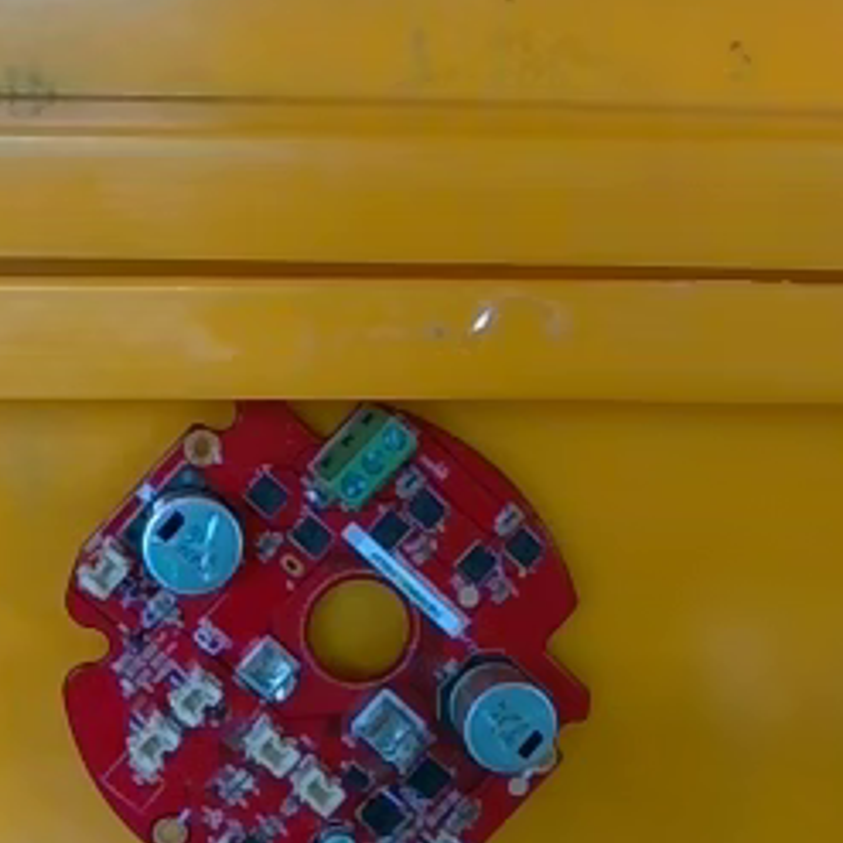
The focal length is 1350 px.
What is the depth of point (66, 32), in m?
0.21
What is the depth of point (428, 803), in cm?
24.4
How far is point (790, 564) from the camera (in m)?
0.24
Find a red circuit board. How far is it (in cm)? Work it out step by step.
Pixel: (168, 721)
Edges: (138, 488), (500, 820)
Size in the image = sqrt((500 - 138)^2 + (820 - 488)^2) = 491 px
Physical size: about 8.9 cm
Depth = focal length * physical size / size in the image = 1350 * 8.9 / 491 = 24.5 cm
